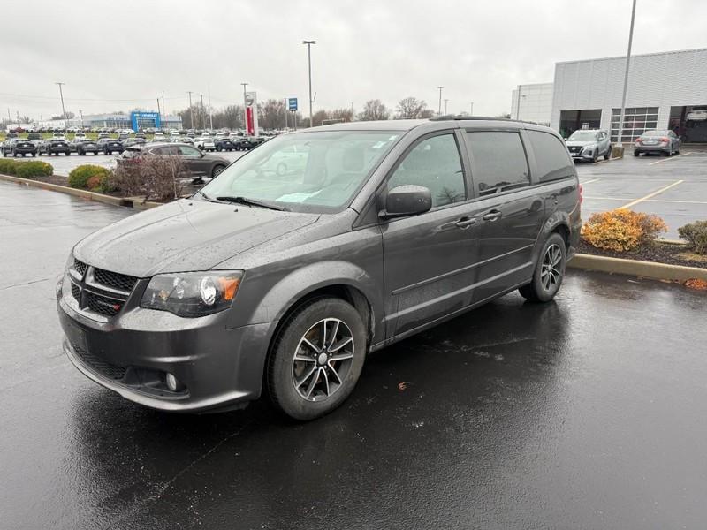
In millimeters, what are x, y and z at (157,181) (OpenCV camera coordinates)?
(-4795, -2046, 12789)

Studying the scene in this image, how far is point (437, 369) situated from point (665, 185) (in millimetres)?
16167

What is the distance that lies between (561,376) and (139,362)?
2978 millimetres

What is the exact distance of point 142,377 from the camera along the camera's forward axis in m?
2.90

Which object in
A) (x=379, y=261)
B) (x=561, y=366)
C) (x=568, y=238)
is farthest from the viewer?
(x=568, y=238)

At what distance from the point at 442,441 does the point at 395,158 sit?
74.8 inches

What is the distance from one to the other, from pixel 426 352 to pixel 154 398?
2296 mm

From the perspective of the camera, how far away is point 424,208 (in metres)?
3.43

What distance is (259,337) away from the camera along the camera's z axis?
2.90 meters

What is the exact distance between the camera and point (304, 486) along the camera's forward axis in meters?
2.73

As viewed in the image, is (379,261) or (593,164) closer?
(379,261)

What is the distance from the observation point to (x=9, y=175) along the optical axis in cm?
2256

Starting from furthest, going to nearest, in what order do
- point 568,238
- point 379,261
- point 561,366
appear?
point 568,238
point 561,366
point 379,261

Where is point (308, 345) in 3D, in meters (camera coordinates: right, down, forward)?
(-0.27, 0.50, 3.21)

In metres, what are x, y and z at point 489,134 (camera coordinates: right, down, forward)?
(1.20, -1.15, 4.62)

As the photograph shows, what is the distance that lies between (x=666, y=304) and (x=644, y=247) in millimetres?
1775

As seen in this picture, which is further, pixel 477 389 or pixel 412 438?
pixel 477 389

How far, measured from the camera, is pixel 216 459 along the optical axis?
9.71ft

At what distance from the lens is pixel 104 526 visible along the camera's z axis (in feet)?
8.11

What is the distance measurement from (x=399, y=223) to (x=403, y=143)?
1.99ft

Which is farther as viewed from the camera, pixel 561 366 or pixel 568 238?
pixel 568 238

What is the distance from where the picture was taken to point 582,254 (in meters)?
6.98

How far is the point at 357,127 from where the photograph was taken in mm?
4270
